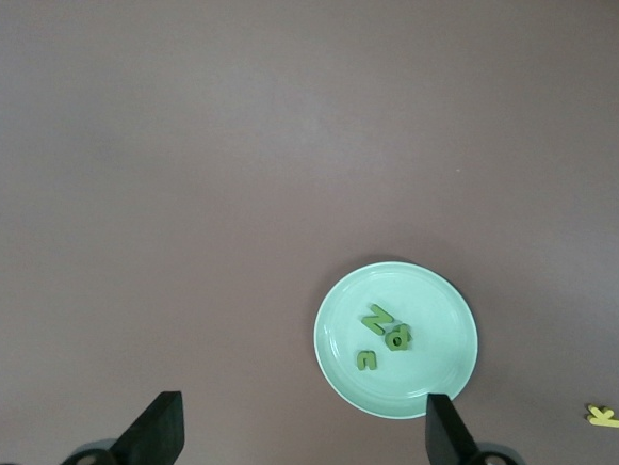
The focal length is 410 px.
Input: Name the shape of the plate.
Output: Round
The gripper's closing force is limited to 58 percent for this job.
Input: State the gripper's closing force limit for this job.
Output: The closing force limit is 58 percent.
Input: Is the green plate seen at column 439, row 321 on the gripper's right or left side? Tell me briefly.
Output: I'd say right.
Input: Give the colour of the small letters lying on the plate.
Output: Green
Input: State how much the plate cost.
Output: Can't tell from the photo
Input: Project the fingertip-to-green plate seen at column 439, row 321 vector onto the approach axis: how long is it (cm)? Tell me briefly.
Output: 34.8cm in the pointing direction.
